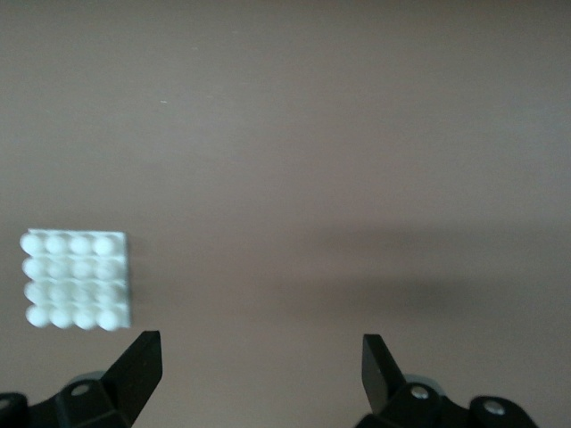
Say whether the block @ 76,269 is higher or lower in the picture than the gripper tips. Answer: higher
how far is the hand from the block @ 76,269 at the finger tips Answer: 36.9 cm
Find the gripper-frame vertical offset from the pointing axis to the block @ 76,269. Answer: down by 3.9 cm
